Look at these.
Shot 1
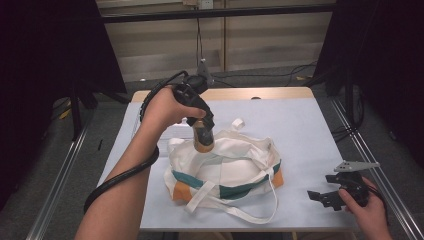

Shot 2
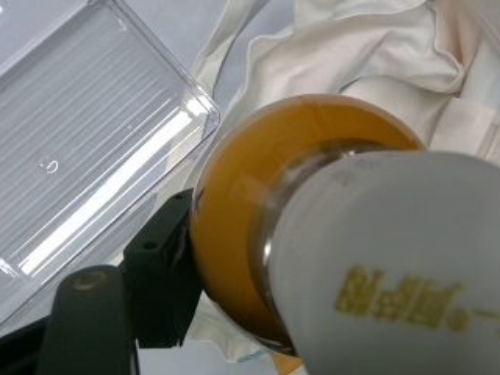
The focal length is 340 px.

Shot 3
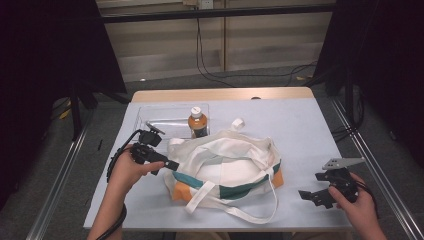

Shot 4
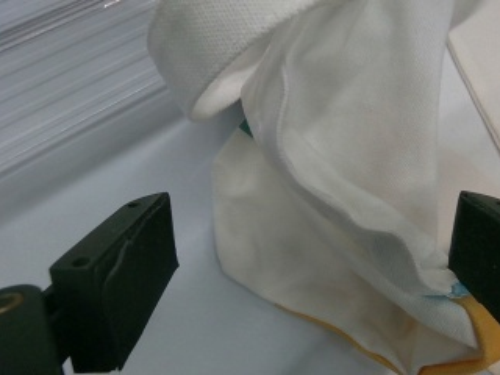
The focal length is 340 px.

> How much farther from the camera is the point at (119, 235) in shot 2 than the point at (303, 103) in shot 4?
5.7 inches
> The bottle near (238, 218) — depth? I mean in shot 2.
roughly 3.3 inches
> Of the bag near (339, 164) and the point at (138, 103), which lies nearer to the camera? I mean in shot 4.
the bag near (339, 164)
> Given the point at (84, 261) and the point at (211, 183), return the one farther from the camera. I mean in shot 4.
the point at (211, 183)
